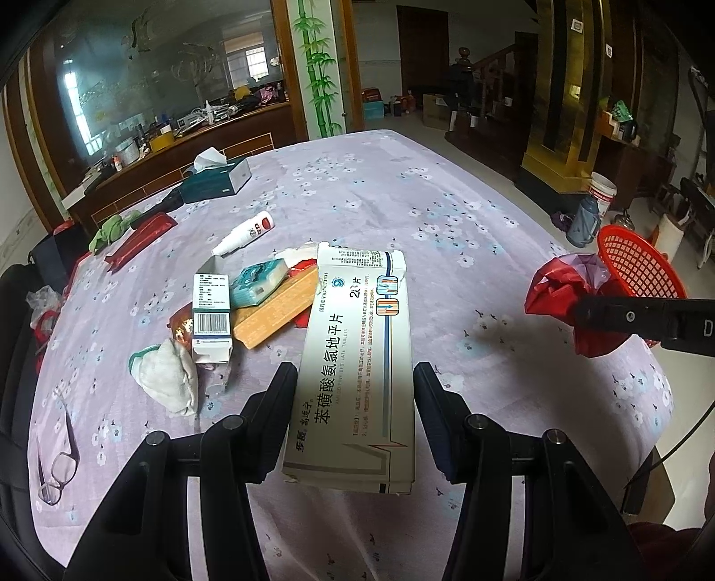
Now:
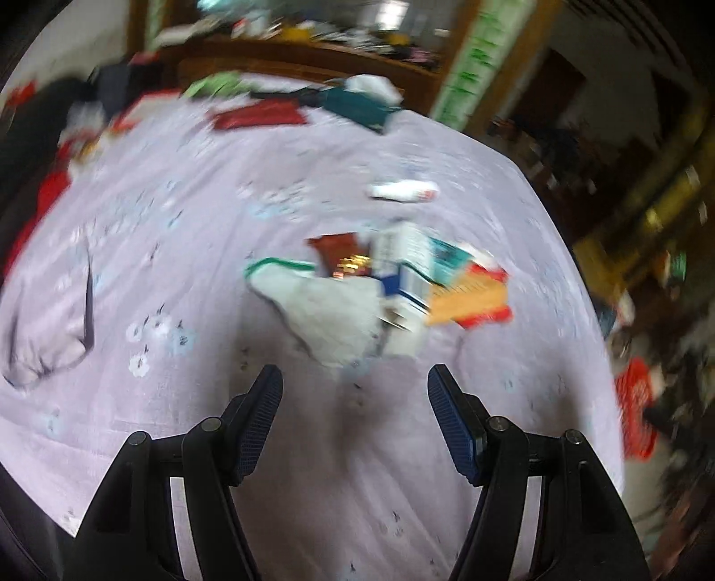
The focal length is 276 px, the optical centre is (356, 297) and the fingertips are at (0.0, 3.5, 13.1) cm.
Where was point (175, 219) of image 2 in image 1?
[100, 353]
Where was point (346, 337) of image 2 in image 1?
[167, 389]
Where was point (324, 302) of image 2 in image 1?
[147, 370]
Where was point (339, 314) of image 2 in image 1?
[155, 374]
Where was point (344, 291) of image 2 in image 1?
[151, 357]
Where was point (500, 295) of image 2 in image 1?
[312, 280]
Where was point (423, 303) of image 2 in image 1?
[221, 334]
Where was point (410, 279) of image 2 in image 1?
[202, 321]
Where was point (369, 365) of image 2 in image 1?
[221, 402]
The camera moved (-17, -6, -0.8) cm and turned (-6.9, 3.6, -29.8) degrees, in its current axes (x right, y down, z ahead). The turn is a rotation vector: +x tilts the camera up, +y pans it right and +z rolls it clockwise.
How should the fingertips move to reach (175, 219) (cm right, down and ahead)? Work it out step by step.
Same point in image 1: (100, 353)
Lens distortion: too large to triangulate
Estimated depth ≈ 23.7 cm
Right of the camera ≈ -19.1 cm
Down from the camera ≈ -8.2 cm
From the fingertips = (right, down, depth) - fingertips = (-19.1, -8.2, 23.7) - (0.0, 3.5, 13.1) = (-19.1, -11.7, 10.6) cm
Between the fingers? no
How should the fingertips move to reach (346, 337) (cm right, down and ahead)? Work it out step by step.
Same point in image 1: (167, 389)
Lens distortion: too large to triangulate
Estimated depth ≈ 18.4 cm
Right of the camera = (x - centre x) × depth / focal length = (346 - 356) × 18.4 / 276 = -0.7 cm
Down from the camera = (y - centre y) × depth / focal length = (337 - 297) × 18.4 / 276 = 2.7 cm
From the fingertips = (right, down, depth) - fingertips = (-0.7, 2.7, 18.4) - (0.0, 3.5, 13.1) = (-0.7, -0.8, 5.3) cm
Between the fingers? no
